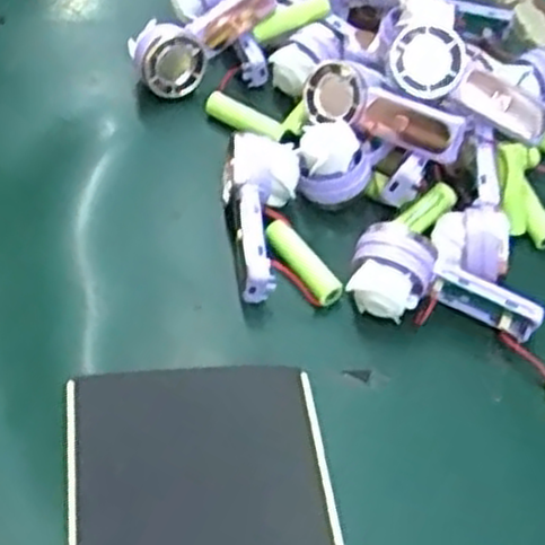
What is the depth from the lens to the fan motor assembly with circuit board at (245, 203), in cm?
45.6
